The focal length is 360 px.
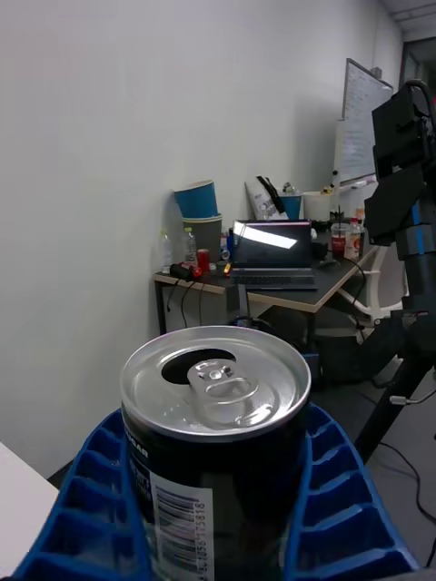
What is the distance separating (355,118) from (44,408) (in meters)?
2.994

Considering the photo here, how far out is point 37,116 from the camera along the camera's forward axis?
3.730ft

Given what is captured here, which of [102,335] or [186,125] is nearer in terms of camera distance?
[102,335]

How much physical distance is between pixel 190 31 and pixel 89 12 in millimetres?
565

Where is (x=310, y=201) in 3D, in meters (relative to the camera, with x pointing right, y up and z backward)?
(0.672, 0.648, -2.503)

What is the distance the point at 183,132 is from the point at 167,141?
125 millimetres

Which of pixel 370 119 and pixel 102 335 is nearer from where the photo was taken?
pixel 102 335

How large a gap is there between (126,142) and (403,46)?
576.4cm

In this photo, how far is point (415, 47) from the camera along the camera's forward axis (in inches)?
213.36

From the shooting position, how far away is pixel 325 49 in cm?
290.6

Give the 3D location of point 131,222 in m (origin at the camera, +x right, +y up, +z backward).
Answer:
(-0.356, 0.302, -1.531)

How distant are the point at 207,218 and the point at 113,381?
0.872 metres

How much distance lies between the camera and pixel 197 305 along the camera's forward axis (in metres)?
1.932

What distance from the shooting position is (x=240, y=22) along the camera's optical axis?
191.4cm

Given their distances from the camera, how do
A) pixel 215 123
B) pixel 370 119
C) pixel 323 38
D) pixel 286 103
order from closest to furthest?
pixel 215 123 → pixel 286 103 → pixel 323 38 → pixel 370 119

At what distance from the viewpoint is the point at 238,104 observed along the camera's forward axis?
2.025 metres

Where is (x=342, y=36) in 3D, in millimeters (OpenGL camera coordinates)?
(1154, 2306, -3164)

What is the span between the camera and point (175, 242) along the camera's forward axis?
1.787 meters

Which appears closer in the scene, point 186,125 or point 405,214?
point 405,214

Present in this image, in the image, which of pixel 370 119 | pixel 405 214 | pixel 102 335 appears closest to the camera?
pixel 405 214

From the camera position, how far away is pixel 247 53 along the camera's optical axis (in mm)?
2016

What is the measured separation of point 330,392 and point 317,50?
260.7 cm

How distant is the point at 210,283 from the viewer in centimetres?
153.1
